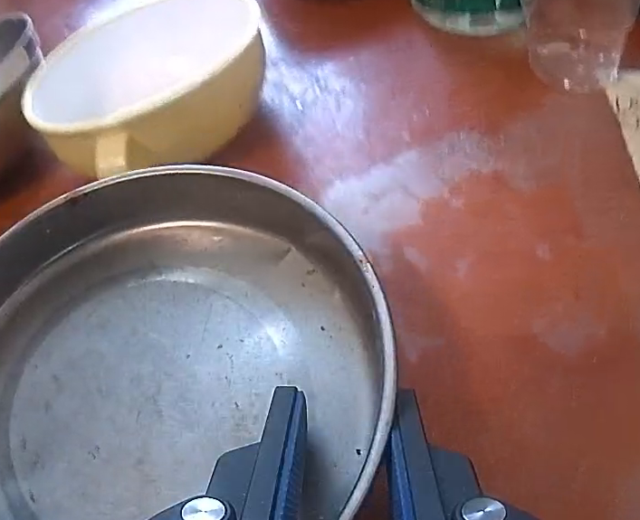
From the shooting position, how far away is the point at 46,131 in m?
0.198

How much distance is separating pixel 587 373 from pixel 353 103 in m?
0.155

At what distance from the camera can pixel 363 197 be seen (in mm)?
207

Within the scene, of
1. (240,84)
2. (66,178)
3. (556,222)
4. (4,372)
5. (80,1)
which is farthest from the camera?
(80,1)

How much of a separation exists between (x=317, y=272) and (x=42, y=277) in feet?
0.303

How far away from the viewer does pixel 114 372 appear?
15.2cm

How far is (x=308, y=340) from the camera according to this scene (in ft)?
0.478

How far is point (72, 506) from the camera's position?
0.424 feet

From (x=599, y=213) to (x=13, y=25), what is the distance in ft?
0.999

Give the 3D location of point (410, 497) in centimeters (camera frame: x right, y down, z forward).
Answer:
(1.5, 3.9, 8.5)

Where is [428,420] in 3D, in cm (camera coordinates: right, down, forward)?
(3.0, 4.5, 15.0)

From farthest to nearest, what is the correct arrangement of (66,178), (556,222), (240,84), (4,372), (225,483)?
(66,178) → (240,84) → (556,222) → (4,372) → (225,483)

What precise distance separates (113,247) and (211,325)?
0.151ft

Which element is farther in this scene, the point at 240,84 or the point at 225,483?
the point at 240,84

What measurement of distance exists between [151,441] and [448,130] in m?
0.164

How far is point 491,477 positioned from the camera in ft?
0.447

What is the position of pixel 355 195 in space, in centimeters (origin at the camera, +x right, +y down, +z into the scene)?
(1.3, -2.4, 20.8)

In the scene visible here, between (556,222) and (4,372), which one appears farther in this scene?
(556,222)

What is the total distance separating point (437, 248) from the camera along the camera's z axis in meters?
0.186

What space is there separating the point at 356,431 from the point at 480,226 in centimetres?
9.4

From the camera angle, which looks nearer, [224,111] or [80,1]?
[224,111]

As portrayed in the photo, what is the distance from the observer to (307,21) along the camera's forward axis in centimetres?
30.3

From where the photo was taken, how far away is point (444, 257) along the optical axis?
0.601 ft
